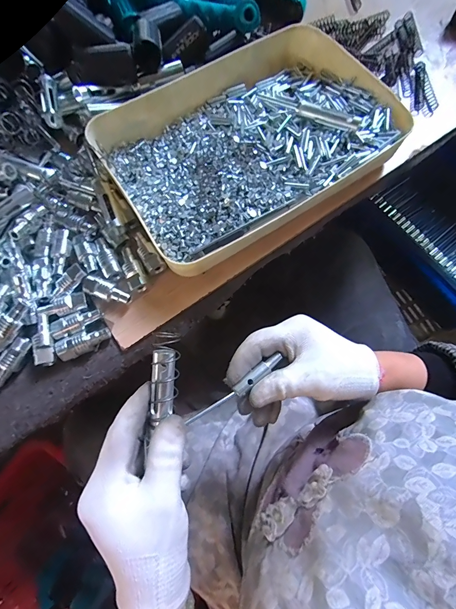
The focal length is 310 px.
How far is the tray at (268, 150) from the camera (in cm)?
36.6
